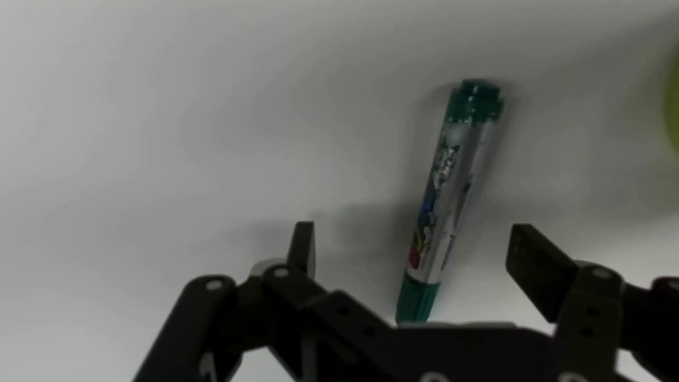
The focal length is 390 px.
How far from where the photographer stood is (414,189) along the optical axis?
6.83 inches

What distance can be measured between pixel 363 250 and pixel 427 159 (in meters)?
0.054

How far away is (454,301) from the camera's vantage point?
0.654ft

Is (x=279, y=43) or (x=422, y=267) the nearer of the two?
(x=279, y=43)

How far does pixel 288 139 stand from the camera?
0.541ft

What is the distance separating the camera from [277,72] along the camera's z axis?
0.503 ft

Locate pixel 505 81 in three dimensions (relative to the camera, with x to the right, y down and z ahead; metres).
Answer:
(0.064, -0.044, 0.153)

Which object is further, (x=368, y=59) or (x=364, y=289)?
(x=364, y=289)

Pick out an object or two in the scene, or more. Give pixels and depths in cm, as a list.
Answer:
- marker (451, 185): 15.4 cm

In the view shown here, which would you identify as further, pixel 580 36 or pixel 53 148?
pixel 53 148

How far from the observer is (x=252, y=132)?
0.164 m

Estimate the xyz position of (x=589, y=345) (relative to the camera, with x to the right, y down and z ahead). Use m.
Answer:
(0.051, 0.032, 0.081)

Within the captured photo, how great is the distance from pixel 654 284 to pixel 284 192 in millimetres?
135

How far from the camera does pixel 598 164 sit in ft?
0.546

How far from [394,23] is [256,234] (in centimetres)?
11.1

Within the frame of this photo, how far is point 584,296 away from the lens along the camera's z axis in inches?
3.86

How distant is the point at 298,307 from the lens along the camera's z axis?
0.319ft

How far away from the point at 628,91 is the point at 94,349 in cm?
29.1
